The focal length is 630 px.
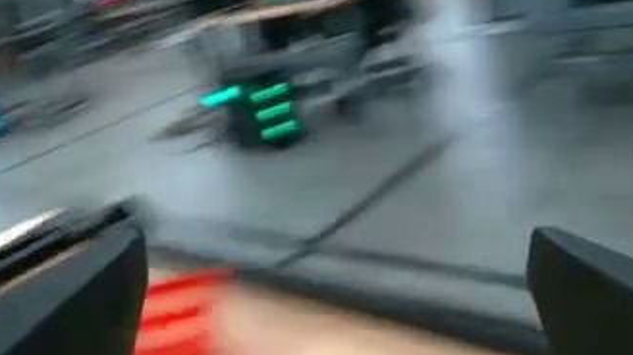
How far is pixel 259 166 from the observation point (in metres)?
3.367

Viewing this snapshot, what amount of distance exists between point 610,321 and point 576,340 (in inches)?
0.40

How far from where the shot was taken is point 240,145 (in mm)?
3631

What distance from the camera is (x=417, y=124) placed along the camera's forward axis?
134.24 inches

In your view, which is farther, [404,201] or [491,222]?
[404,201]

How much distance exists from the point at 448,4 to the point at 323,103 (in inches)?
41.76

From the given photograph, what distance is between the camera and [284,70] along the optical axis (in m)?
3.414

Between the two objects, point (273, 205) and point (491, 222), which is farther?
point (273, 205)

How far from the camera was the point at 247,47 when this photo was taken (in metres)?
3.613

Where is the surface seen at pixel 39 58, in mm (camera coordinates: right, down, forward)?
(-2258, -967, 4950)

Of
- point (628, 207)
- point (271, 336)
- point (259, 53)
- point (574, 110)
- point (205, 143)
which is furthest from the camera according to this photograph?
point (205, 143)

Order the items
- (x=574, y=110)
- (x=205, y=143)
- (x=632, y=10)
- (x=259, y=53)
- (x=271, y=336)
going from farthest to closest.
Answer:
(x=205, y=143) > (x=259, y=53) > (x=574, y=110) > (x=632, y=10) > (x=271, y=336)

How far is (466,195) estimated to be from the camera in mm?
2580

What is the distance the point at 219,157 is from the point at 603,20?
2101 millimetres

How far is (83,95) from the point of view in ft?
16.967

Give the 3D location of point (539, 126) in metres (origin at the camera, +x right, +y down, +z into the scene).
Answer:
(1.087, -0.253, 3.101)

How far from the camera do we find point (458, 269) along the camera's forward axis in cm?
207.8

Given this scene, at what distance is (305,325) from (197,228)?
2336 mm

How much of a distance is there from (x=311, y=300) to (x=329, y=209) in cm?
215.4

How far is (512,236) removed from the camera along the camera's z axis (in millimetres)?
2218

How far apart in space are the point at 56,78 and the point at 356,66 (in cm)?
293.8

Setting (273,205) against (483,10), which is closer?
(273,205)

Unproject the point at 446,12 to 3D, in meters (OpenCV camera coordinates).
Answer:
(0.855, -1.090, 4.119)
